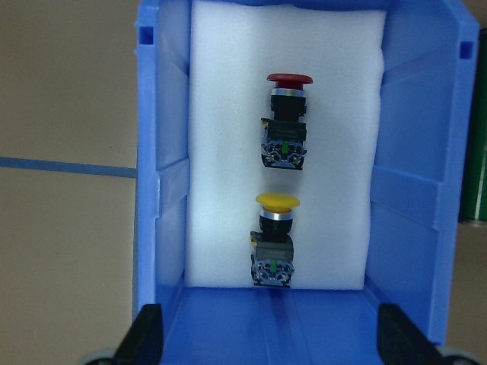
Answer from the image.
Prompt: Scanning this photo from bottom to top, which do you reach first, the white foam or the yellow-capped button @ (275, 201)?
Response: the yellow-capped button

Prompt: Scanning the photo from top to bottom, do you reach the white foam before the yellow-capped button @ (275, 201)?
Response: yes

